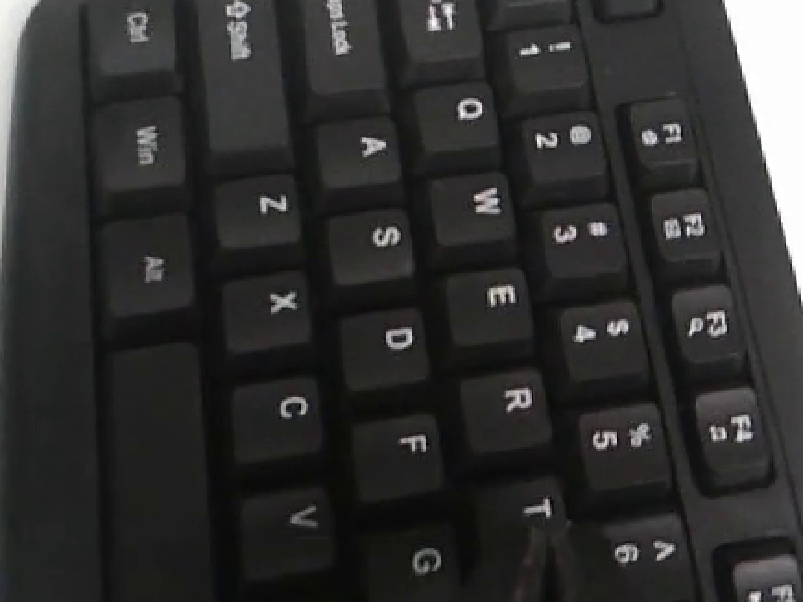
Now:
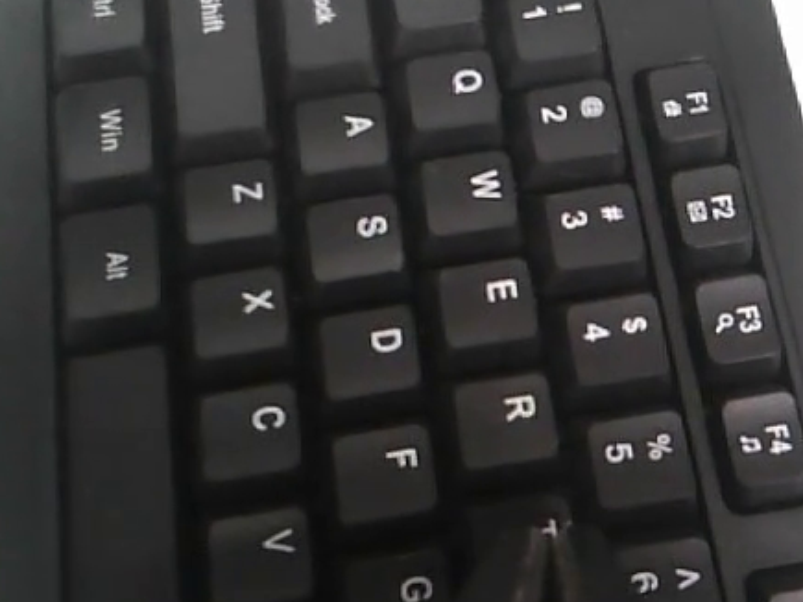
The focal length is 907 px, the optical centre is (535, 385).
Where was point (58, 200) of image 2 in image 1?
[96, 208]
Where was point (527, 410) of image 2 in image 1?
[524, 402]
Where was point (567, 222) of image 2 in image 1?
[559, 236]
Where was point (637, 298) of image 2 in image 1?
[620, 304]
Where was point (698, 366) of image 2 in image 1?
[672, 364]
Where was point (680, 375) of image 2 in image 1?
[656, 371]
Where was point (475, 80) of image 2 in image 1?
[477, 108]
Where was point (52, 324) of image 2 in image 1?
[92, 320]
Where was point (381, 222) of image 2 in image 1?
[394, 233]
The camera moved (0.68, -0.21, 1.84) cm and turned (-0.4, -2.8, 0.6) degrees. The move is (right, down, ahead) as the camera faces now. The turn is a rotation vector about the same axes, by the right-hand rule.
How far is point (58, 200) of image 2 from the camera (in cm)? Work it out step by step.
In image 1: (96, 208)
Lens distortion: small
With the camera's turn undone = (96, 208) rotated by (0.4, 2.8, -0.6) degrees = (147, 210)
Disparity in x = 147 − 58 = 89 px
Pixels from centre = 147 − 535 = -388 px
Depth = (focal length × move right − pixels from centre × move ahead) ÷ disparity = (907 × 0.68 − (-388) × 1.84) ÷ 89 = (616.76 − (-713.92)) ÷ 89 = 1330.68 ÷ 89 = 15.0 cm
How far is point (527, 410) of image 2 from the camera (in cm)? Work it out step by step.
In image 1: (524, 402)
Lens distortion: small
With the camera's turn undone = (524, 402) rotated by (0.4, 2.8, -0.6) degrees = (568, 396)
Disparity in x = 568 − 527 = 41 px
Pixels from centre = 568 − 535 = 33 px
Depth = (focal length × move right − pixels from centre × move ahead) ÷ disparity = (907 × 0.68 − 33 × 1.84) ÷ 41 = (616.76 − 60.72) ÷ 41 = 556.04 ÷ 41 = 13.6 cm
